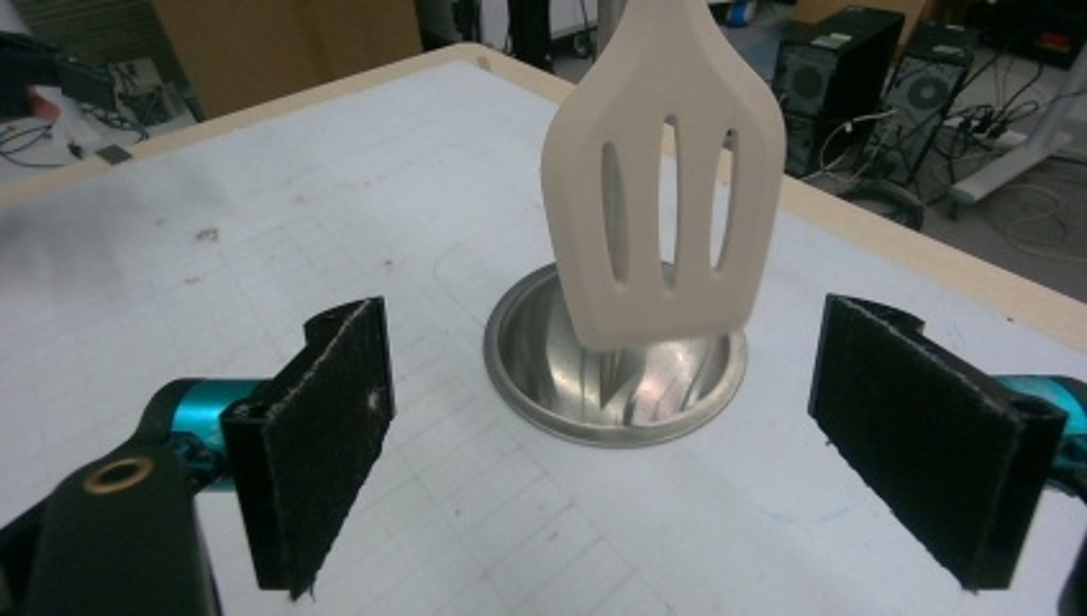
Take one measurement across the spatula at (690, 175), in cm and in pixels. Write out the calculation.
Actual span ≈ 7.3 cm
Opposite edges: (542, 175), (780, 175)
Apparent span = 780 − 542 = 238 px
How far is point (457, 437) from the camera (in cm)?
27.6
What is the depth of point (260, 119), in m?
0.617
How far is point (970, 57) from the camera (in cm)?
132.2
